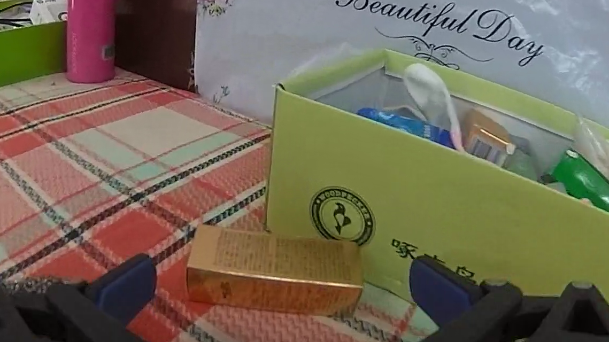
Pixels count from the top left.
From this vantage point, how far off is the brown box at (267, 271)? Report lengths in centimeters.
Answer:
17.2
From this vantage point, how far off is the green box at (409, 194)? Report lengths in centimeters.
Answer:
17.1
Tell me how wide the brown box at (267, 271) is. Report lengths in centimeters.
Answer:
3.6
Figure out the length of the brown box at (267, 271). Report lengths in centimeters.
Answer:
7.9
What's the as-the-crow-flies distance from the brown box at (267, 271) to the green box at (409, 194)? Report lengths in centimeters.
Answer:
7.2
